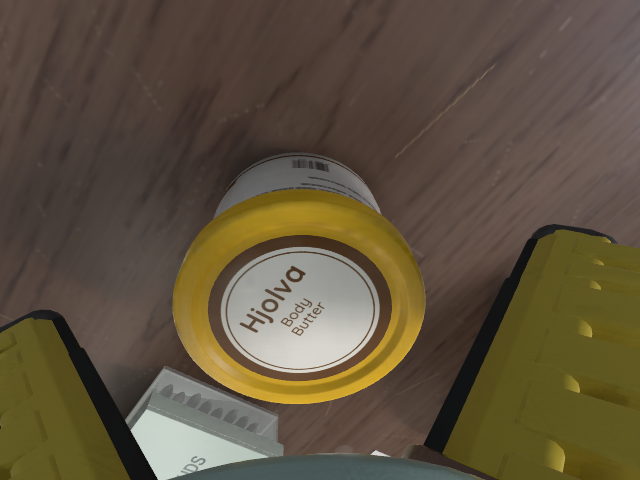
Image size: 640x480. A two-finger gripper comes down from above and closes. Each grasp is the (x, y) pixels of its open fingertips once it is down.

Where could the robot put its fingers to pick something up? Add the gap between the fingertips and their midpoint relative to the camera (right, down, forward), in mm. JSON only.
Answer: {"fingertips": [[163, 260], [431, 252]], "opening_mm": 90, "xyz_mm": [-7, 5, 151]}

